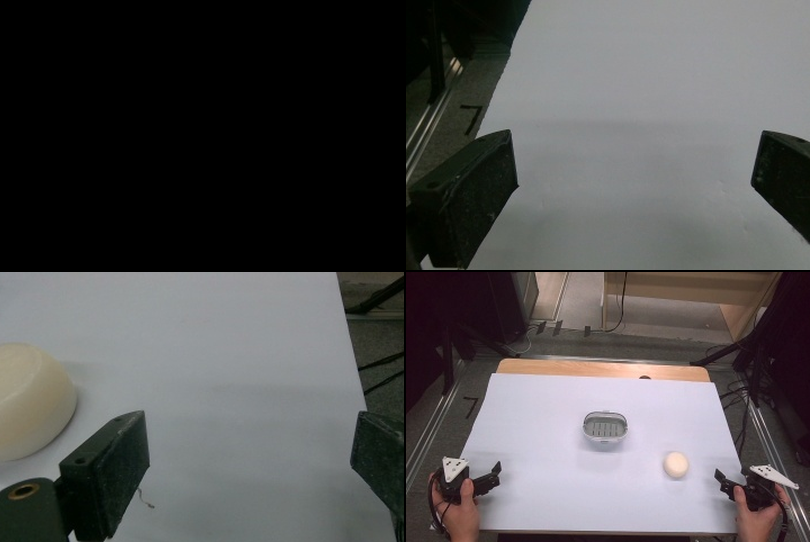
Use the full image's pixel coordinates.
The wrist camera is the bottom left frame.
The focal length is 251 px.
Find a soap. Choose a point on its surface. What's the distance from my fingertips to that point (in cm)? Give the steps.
Where the fingertips would meet: at (249, 424), depth: about 11.2 cm
Soap: at (21, 407), depth: about 12.2 cm
Forward = object depth - fingertip depth = 12.2 - 11.2 = 1.0 cm
Right of the fingertips: about -11.1 cm
Down from the fingertips: about -0.8 cm
Straight-line distance = sqrt(forward^2 + right^2 + down^2) = sqrt(1.0^2 + (-11.1)^2 + (-0.8)^2) = 11.2 cm
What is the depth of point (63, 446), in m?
0.14
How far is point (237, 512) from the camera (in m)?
0.11
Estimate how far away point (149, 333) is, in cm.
19.1
